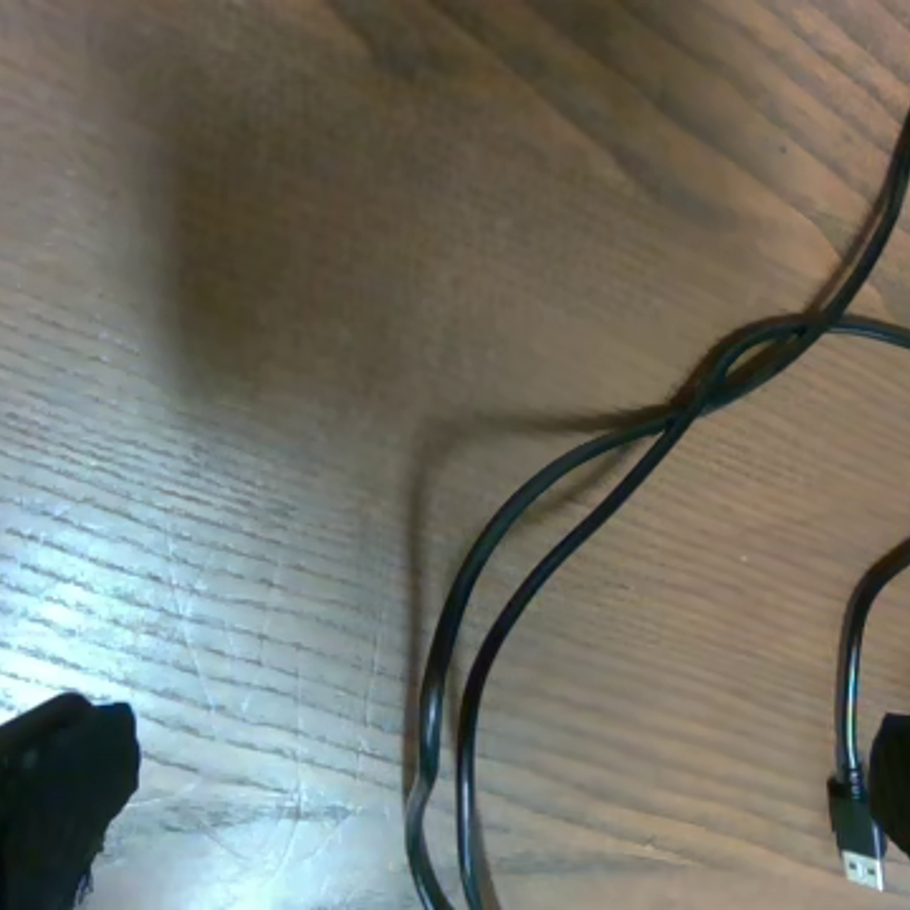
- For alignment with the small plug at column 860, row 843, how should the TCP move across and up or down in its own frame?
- 11.6 cm to the right, then 15.9 cm down.
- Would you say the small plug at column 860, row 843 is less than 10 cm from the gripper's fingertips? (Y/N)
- N.
